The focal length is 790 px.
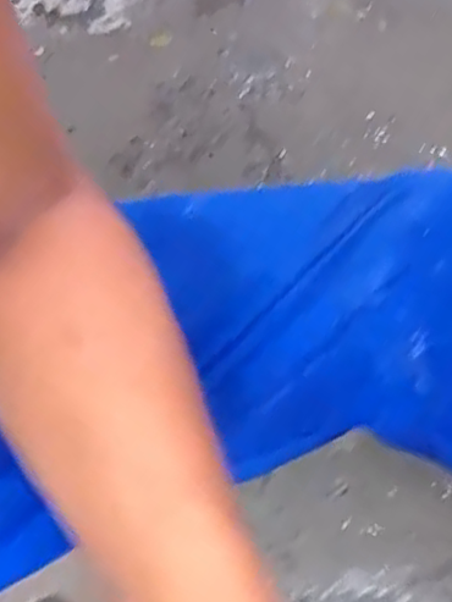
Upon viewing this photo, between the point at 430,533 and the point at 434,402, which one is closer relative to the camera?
the point at 434,402

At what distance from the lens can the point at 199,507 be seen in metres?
0.287

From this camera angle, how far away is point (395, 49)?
3.321 ft

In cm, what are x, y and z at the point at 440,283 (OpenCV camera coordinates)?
(12.2, -1.0, 44.1)

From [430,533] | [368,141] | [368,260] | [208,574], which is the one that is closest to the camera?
[208,574]

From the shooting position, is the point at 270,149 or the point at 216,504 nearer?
the point at 216,504

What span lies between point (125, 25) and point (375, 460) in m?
0.679

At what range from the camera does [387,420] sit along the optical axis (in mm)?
465

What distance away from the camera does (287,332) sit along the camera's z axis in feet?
1.385

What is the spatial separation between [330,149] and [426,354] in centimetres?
49.7

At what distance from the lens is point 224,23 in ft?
3.402

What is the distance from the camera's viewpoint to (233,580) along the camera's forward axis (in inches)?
10.89

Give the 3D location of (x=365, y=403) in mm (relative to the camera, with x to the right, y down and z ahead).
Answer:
(81, 58, 454)

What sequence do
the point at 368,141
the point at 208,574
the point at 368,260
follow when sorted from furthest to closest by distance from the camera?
the point at 368,141
the point at 368,260
the point at 208,574

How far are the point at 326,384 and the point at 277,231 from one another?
0.090 meters

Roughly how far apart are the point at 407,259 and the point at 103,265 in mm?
183

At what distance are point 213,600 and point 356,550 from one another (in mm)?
427

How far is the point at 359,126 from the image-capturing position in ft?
2.999

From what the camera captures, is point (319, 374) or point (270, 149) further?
point (270, 149)

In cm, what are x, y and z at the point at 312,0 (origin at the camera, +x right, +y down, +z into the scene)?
(12.3, -42.9, 108.5)

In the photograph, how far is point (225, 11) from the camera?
1.049 meters

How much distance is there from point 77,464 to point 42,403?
0.028 m

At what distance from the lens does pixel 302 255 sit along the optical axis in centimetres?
42.6
